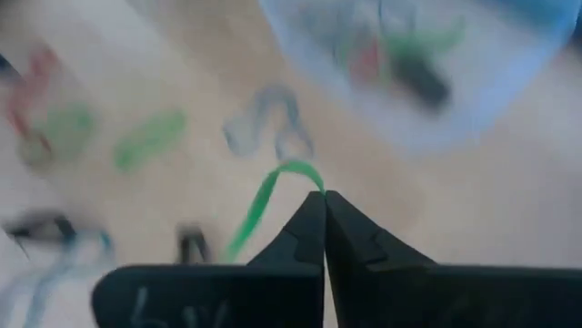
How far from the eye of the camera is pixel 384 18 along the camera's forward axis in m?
0.297

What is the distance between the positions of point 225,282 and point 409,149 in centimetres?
25.5

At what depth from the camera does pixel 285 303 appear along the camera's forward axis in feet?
0.113

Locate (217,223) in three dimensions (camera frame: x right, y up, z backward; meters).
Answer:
(-0.063, -0.055, -0.260)

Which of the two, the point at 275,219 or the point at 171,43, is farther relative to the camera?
the point at 171,43

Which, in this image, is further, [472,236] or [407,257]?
[472,236]

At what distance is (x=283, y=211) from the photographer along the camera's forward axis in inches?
10.13

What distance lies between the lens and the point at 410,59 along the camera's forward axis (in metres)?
0.282

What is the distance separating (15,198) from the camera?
11.15 inches

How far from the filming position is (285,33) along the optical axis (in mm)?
303

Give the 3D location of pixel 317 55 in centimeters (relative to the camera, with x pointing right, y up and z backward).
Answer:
(2.9, 10.5, -29.3)

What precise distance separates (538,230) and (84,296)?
1.263ft

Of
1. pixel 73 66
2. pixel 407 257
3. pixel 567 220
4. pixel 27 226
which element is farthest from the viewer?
pixel 73 66

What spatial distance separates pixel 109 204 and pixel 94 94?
12.0cm

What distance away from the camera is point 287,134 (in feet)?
0.902

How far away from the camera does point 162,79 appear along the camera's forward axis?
0.303 metres

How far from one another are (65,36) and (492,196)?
46.1 centimetres

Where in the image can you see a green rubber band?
[264,202]
